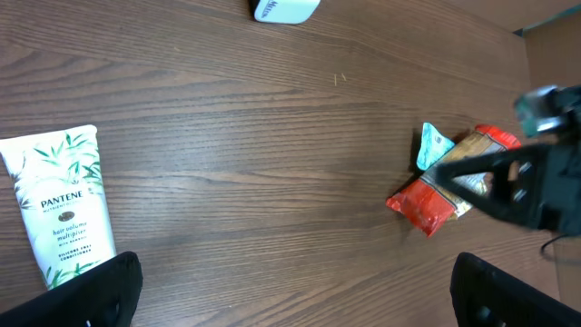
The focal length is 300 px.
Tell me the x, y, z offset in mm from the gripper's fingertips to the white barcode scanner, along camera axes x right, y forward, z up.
(13, 316, 246)

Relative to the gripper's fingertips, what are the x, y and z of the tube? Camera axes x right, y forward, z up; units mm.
(-219, 172, 39)

